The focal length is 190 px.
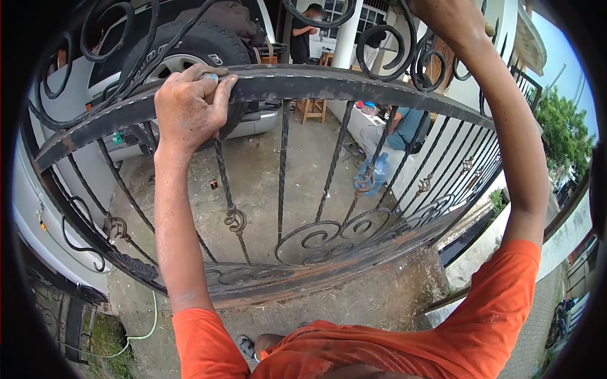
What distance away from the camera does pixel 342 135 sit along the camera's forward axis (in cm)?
34.6

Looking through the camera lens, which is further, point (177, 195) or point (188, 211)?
point (188, 211)

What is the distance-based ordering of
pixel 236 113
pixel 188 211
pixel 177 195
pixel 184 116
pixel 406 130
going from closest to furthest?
pixel 184 116 → pixel 177 195 → pixel 188 211 → pixel 236 113 → pixel 406 130

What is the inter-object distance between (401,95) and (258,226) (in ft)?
4.703

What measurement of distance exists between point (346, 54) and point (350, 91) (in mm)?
3070

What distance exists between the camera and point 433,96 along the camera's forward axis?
1.049 feet

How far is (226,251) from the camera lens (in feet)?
4.444

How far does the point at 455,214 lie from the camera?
143.8cm

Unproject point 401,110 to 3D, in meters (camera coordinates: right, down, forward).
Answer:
(0.800, -0.696, 1.460)

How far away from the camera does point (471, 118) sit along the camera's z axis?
0.411 metres

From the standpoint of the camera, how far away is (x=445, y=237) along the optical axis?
186.5 centimetres

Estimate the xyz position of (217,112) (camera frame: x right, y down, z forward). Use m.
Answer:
(-0.100, -0.084, 0.181)

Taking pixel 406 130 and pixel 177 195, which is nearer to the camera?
pixel 177 195

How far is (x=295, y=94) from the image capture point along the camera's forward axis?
0.800 ft

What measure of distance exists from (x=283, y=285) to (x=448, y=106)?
3.513 ft

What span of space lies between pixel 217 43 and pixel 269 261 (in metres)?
1.411

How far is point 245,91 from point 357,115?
8.007 feet

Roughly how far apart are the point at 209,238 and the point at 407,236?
1.456 m

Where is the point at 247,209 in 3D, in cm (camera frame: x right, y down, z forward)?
(-52.7, 16.1, 156.6)

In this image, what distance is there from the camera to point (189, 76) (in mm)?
151

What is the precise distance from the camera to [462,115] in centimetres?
38.9

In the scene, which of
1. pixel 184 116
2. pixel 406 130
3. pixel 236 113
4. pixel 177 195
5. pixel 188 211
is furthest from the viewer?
pixel 406 130
